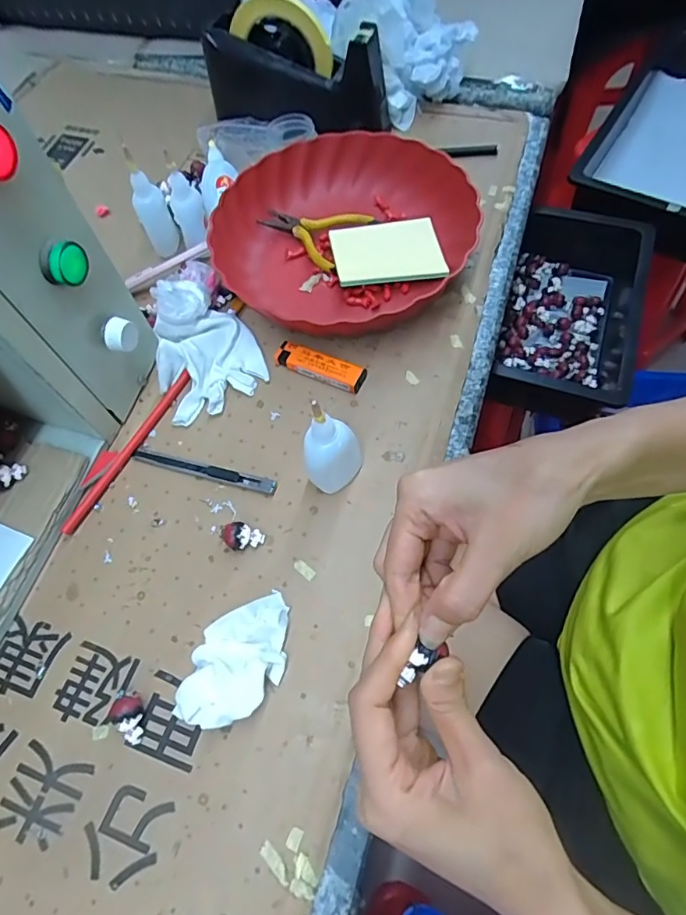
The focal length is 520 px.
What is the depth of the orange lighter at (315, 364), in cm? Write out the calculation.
Edge pixels: (277, 350), (363, 383)
Actual size parallel to the image plane ≈ 7.9 cm
Size in the image = √((363 − 277)² + (383 − 350)²) = 92 px
Distance = focal length × actual size ÷ size in the image = 520 × 7.9 ÷ 92 = 44.7 cm
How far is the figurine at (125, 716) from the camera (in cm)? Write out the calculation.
Edge pixels: (132, 693), (132, 746)
Actual size parallel to the image plane ≈ 3.4 cm
Size in the image = 746 − 693 = 53 px
Distance = focal length × actual size ÷ size in the image = 520 × 3.4 ÷ 53 = 33.4 cm
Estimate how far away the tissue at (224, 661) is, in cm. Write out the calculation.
Edge pixels: (274, 590), (205, 730)
Actual size parallel to the image plane ≈ 10.4 cm
Size in the image = √((274 − 205)² + (730 − 590)²) = 156 px
Distance = focal length × actual size ÷ size in the image = 520 × 10.4 ÷ 156 = 34.7 cm
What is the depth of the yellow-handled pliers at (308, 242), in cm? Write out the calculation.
Edge pixels: (257, 223), (376, 223)
Actual size parallel to the image plane ≈ 11.9 cm
Size in the image = 376 − 257 = 119 px
Distance = focal length × actual size ÷ size in the image = 520 × 11.9 ÷ 119 = 52.0 cm
